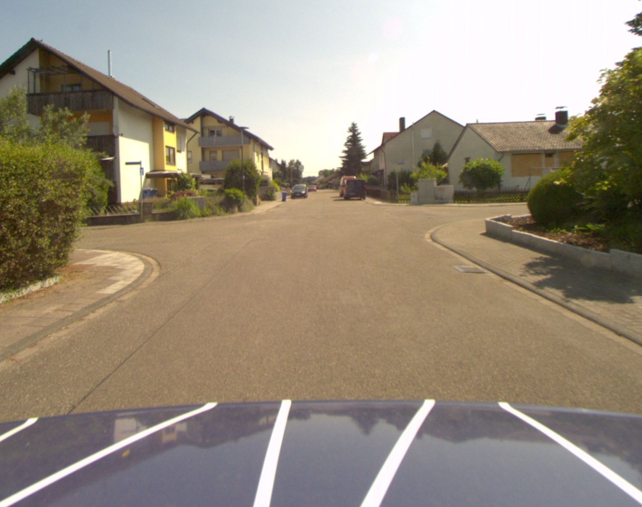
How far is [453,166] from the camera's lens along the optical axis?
39574 millimetres

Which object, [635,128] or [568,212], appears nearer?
[635,128]

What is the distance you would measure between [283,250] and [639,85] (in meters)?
7.92

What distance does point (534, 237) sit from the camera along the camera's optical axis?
1037 cm

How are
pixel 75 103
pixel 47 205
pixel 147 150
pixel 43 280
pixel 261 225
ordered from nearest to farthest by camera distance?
pixel 47 205 < pixel 43 280 < pixel 261 225 < pixel 75 103 < pixel 147 150

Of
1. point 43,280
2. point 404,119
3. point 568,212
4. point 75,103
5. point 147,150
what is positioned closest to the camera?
point 43,280

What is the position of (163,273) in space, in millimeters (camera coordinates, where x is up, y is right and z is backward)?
(-386, -3324, -8744)

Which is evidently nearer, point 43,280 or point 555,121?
point 43,280

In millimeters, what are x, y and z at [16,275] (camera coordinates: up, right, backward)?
(-305, -4412, -5863)

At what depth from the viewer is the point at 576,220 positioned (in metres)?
10.6

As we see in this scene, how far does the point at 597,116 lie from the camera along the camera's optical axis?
25.3 feet

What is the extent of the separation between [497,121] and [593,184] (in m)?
29.7

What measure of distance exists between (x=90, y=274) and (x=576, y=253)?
939 centimetres

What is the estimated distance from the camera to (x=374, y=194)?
140ft

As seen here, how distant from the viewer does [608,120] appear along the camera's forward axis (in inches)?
309

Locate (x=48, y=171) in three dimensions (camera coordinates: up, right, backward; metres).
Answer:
(1.29, -4.34, -6.25)

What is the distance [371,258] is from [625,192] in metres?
4.93

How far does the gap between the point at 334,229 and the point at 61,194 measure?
1009 cm

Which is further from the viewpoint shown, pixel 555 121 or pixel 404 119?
pixel 404 119

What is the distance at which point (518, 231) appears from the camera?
1170 cm

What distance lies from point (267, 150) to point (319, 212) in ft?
121

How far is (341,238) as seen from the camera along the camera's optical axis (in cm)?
1303

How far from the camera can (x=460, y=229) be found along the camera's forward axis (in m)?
14.1
